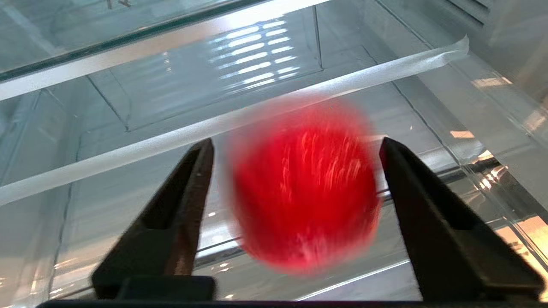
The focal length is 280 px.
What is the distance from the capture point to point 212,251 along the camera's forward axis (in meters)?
0.30

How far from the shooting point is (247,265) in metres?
0.28

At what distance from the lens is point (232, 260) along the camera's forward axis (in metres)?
0.29

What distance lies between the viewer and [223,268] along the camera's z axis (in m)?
0.29

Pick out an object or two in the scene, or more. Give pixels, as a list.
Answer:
- ribbed drawer floor [106, 205]

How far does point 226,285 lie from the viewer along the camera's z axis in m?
0.28

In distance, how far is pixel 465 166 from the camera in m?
0.29

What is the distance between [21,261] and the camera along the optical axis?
0.27 metres
